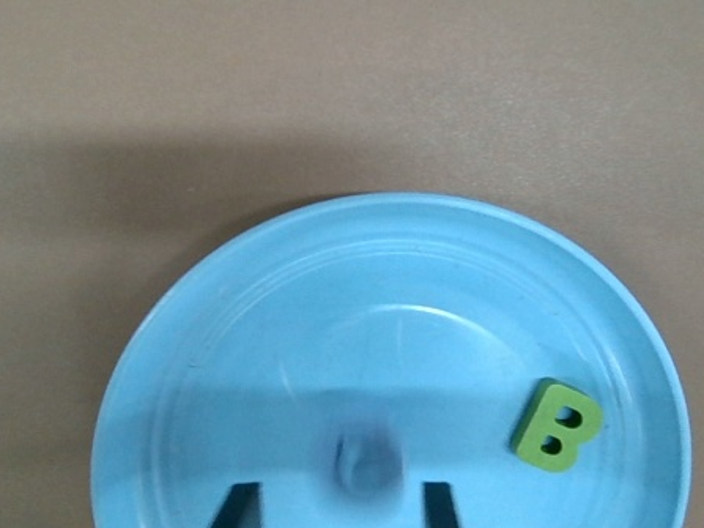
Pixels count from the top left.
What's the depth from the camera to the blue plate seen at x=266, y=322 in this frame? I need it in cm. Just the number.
20.2
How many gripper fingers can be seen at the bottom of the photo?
Two fingers
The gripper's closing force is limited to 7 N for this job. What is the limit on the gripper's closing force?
The closing force is limited to 7 N.
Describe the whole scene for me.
A light blue round plate sits on a plain brownish surface, with a green letter B lying on its right side. Two dark gripper fingers show at the bottom edge, and a soft shadow falls across the surface and the plate.
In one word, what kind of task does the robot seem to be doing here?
Placing
